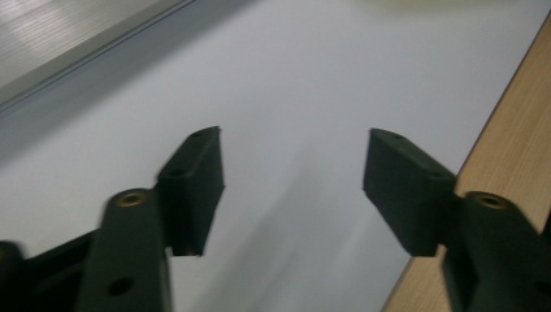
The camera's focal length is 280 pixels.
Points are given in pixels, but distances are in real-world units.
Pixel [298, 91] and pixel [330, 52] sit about 2 in from each other.
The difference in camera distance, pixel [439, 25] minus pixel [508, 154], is 2 in.
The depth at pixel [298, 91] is 8 in.
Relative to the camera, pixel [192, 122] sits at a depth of 7 in.
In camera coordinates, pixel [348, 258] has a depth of 5 in.
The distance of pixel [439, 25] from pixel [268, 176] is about 8 in.
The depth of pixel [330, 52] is 9 in.
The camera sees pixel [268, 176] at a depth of 6 in.
